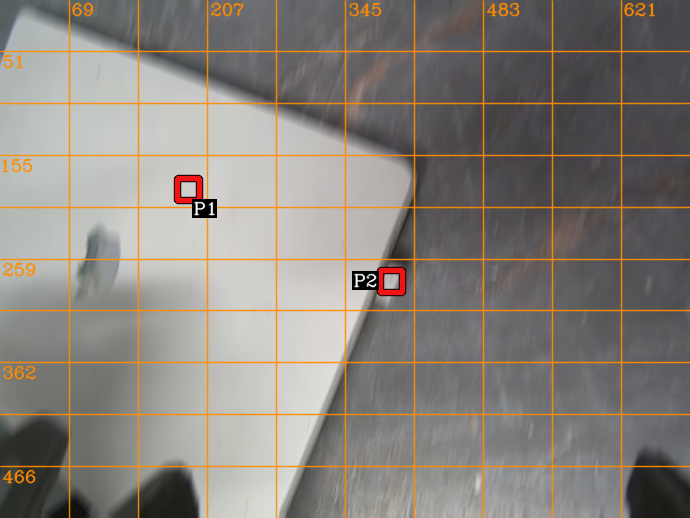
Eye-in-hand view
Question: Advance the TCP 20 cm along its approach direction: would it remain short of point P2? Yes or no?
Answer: No.

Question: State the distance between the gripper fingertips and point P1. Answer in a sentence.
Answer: I estimate 21.1 cm.

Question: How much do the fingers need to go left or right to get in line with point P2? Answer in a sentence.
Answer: It comes to 0.7 cm to the left.

